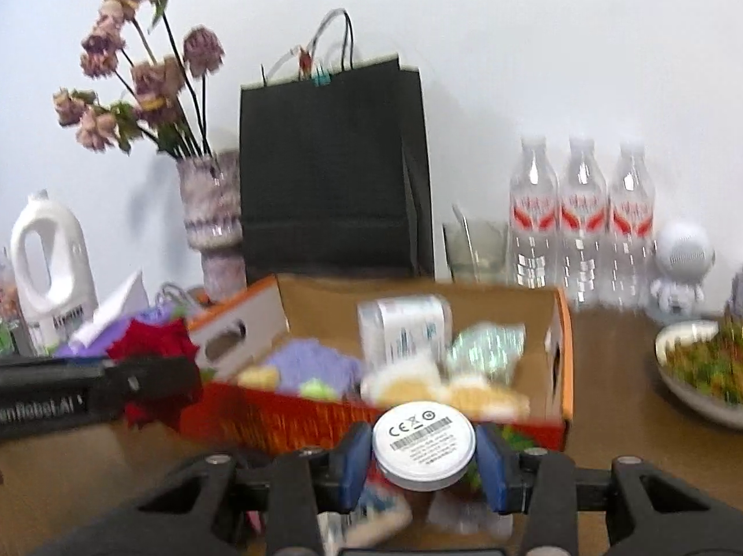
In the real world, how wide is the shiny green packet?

About 2.3 in

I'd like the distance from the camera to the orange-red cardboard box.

About 19.5 in

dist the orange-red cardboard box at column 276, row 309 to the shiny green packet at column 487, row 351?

About 10.8 in

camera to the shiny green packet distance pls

About 13.8 in

